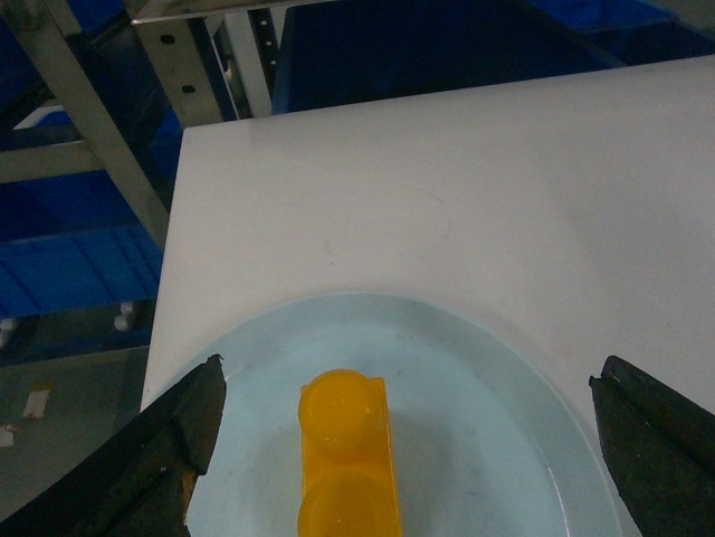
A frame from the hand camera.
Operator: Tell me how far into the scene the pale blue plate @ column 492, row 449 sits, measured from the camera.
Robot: Around 0.183 metres.
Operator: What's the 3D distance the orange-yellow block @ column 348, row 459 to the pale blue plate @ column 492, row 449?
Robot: Looks like 0.073 metres.
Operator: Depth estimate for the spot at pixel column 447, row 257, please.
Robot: Around 0.249 metres.
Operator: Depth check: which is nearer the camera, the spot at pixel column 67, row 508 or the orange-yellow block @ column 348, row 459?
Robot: The spot at pixel column 67, row 508, it seems.
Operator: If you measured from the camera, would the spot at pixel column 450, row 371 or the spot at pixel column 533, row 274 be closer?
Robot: Pretty sure it's the spot at pixel column 450, row 371.
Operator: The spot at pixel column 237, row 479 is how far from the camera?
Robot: Looks like 0.184 metres.
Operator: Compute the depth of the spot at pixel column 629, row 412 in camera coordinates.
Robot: 0.089 metres from the camera.
